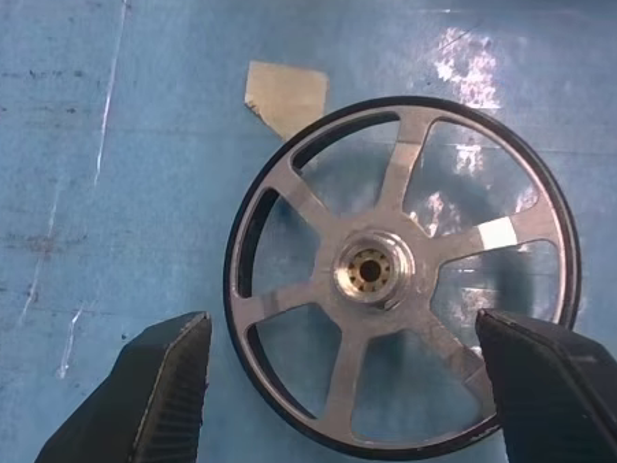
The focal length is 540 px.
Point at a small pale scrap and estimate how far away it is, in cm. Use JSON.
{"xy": [283, 93], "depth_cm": 15.7}
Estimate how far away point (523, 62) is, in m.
0.147
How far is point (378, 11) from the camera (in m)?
0.156
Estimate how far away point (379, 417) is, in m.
0.139
